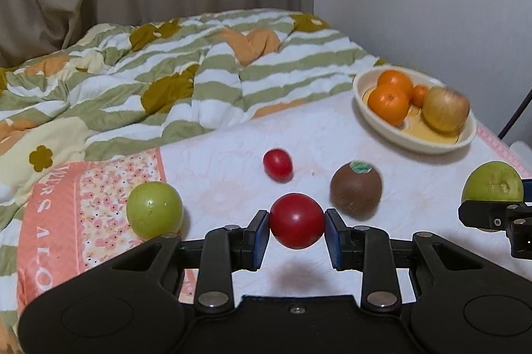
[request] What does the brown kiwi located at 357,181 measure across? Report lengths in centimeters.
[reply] Approximately 5.2 cm.
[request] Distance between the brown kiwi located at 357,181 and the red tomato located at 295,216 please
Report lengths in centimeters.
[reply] Straight line: 13.7 cm.
